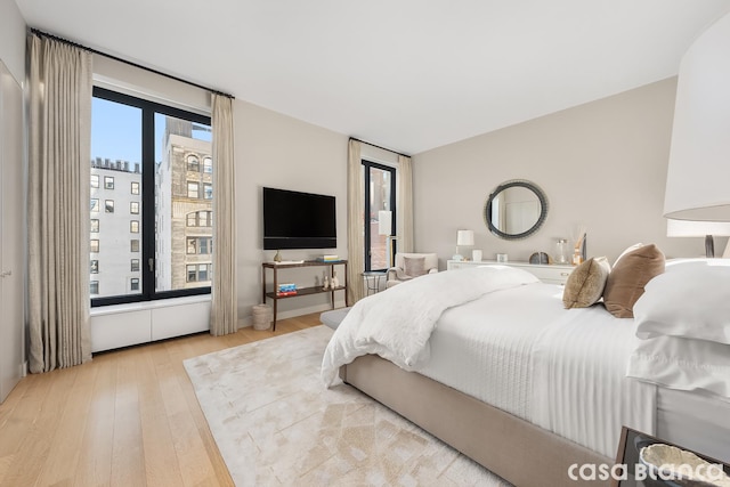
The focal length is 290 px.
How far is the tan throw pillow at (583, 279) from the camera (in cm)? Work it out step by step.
Endpoints: (594, 257), (577, 308)
Actual span: about 29.8 cm
Span in pixels = sqrt((594 - 577)^2 + (308 - 257)^2) = 54 px
Depth = focal length * actual span / span in pixels = 290 * 29.8 / 54 = 160.0 cm
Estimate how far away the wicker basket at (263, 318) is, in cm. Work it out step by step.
Endpoints: (262, 303), (262, 330)
Actual span: about 32.8 cm
Span in pixels = 330 - 303 = 27 px
Depth = focal length * actual span / span in pixels = 290 * 32.8 / 27 = 352.3 cm
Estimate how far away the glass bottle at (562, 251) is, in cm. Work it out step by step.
Endpoints: (561, 238), (561, 264)
Actual span: about 35.4 cm
Span in pixels = 264 - 238 = 26 px
Depth = focal length * actual span / span in pixels = 290 * 35.4 / 26 = 394.8 cm
